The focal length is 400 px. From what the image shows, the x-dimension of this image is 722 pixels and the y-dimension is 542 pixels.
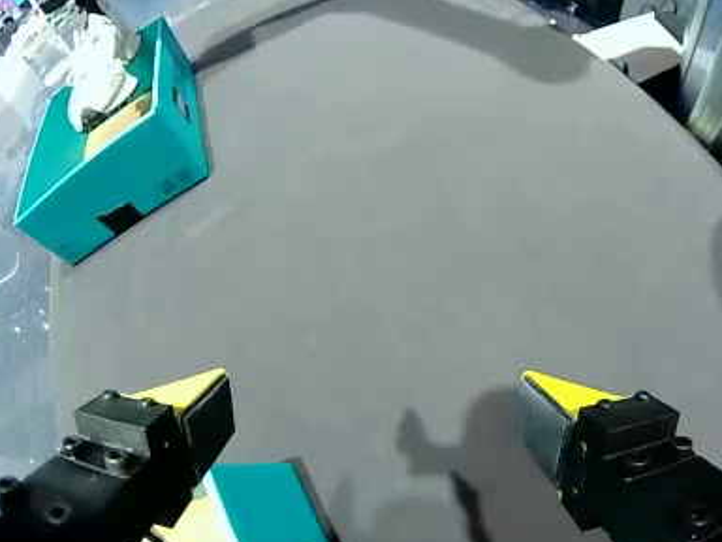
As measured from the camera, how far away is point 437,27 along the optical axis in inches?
22.31

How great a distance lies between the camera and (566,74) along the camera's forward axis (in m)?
0.463

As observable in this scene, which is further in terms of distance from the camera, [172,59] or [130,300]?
[172,59]

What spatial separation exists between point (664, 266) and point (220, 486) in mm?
448

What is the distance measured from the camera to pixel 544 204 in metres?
0.395

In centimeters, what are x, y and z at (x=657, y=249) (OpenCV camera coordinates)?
(31.4, -1.6, 33.9)

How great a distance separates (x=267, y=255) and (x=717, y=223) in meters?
0.540

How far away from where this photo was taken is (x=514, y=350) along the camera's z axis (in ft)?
1.131

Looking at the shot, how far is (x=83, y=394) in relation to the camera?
1.426 ft

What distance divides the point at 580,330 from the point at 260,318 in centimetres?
32.6

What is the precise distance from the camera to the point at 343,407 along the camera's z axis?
1.189ft

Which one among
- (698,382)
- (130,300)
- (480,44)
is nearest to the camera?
(698,382)

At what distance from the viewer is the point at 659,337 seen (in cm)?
30.6

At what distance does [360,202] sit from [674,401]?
15.85 inches

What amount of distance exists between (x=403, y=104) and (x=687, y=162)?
0.393m

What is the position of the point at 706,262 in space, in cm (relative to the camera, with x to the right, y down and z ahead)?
(37.5, 0.1, 31.5)

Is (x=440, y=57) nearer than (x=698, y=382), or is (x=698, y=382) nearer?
(x=698, y=382)

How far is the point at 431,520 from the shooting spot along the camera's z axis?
0.299 metres

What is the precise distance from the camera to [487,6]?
0.569 m

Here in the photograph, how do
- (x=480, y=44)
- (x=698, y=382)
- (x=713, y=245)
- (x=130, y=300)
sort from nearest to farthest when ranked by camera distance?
(x=698, y=382) → (x=713, y=245) → (x=130, y=300) → (x=480, y=44)

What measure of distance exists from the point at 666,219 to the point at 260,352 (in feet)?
1.545

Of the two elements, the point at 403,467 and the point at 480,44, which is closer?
the point at 403,467

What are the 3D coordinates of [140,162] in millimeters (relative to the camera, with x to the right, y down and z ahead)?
(-297, -136, 458)
